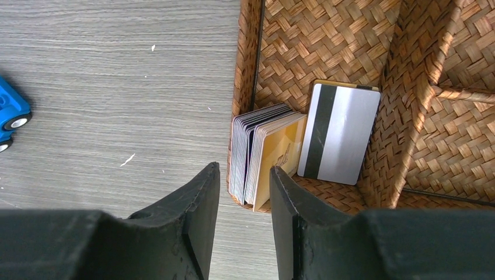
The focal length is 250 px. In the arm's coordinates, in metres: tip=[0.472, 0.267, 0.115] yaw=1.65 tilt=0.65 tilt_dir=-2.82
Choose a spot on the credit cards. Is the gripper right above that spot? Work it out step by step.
Credit cards: pixel (257, 154)
Where the gripper would land: (248, 161)
Offset right in the image ~ 0.007 m
Offset up in the image ~ 0.007 m
Image right, in the arm's axes = (cos(yaw), sin(yaw)) = (cos(1.65), sin(1.65)) = (-0.079, 0.997)
Image up, in the arm's axes = (-sin(yaw), cos(yaw)) = (-0.997, -0.079)
Move = offset right * image right + offset up * image up = 0.007 * (-0.079, 0.997) + 0.007 * (-0.997, -0.079) = (-0.008, 0.006) m
Goal = tip + move = (0.472, 0.267) + (-0.008, 0.006) = (0.464, 0.273) m
Length of the move = sqrt((-0.008)**2 + 0.006**2) = 0.010 m
Lined up (within 0.02 m)? 0.010 < 0.02, so yes
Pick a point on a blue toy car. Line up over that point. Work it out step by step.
Blue toy car: pixel (8, 114)
Where the gripper would land: (248, 161)
Offset right in the image ~ -0.254 m
Offset up in the image ~ 0.016 m
Image right, in the arm's axes = (cos(yaw), sin(yaw)) = (cos(1.65), sin(1.65)) = (-0.079, 0.997)
Image up, in the arm's axes = (-sin(yaw), cos(yaw)) = (-0.997, -0.079)
Move = offset right * image right + offset up * image up = -0.254 * (-0.079, 0.997) + 0.016 * (-0.997, -0.079) = (0.004, -0.255) m
Goal = tip + move = (0.472, 0.267) + (0.004, -0.255) = (0.476, 0.012) m
Length of the move = sqrt(0.004**2 + (-0.255)**2) = 0.255 m
Already lined up (within 0.02 m)? 0.255 >= 0.02, so no
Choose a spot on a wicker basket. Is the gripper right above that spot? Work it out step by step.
Wicker basket: pixel (327, 47)
Where the gripper would land: (248, 161)
Offset right in the image ~ 0.052 m
Offset up in the image ~ 0.077 m
Image right, in the arm's axes = (cos(yaw), sin(yaw)) = (cos(1.65), sin(1.65)) = (-0.079, 0.997)
Image up, in the arm's axes = (-sin(yaw), cos(yaw)) = (-0.997, -0.079)
Move = offset right * image right + offset up * image up = 0.052 * (-0.079, 0.997) + 0.077 * (-0.997, -0.079) = (-0.081, 0.046) m
Goal = tip + move = (0.472, 0.267) + (-0.081, 0.046) = (0.391, 0.313) m
Length of the move = sqrt((-0.081)**2 + 0.046**2) = 0.093 m
Lined up (within 0.02 m)? 0.093 >= 0.02, so no
